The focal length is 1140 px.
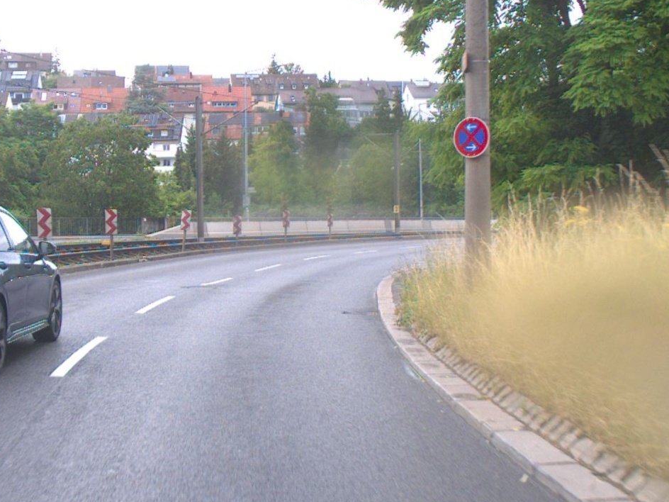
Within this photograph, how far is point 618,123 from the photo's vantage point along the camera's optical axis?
1024 inches

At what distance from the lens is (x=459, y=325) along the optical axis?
10776 mm

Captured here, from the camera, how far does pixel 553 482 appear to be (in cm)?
648

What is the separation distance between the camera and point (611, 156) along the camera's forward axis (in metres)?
26.4

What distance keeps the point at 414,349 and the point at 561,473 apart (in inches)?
206

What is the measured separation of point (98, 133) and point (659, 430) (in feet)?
203

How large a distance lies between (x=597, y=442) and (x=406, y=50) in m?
19.5

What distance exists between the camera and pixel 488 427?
790cm

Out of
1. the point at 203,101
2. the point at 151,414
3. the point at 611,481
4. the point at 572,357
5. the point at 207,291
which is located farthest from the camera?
the point at 203,101

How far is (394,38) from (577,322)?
18593 millimetres

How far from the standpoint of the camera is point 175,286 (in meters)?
20.6

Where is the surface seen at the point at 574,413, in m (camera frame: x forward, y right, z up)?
(7.37, 1.49, -0.96)

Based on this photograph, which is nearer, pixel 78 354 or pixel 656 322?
pixel 656 322

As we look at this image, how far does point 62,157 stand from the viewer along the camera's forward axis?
65.4 m

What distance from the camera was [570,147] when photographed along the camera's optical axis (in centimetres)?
2536

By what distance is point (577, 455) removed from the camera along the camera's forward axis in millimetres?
6808

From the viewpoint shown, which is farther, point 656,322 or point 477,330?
point 477,330

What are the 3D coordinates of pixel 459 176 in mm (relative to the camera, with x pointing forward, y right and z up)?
(26225, 2811, 1612)

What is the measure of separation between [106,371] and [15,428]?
2626mm

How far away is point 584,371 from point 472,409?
1088mm

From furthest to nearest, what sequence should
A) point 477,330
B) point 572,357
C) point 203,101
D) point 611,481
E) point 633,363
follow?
point 203,101
point 477,330
point 572,357
point 633,363
point 611,481

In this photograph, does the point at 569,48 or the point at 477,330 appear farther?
the point at 569,48

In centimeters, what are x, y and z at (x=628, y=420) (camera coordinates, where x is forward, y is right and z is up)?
(644, 159, -87)
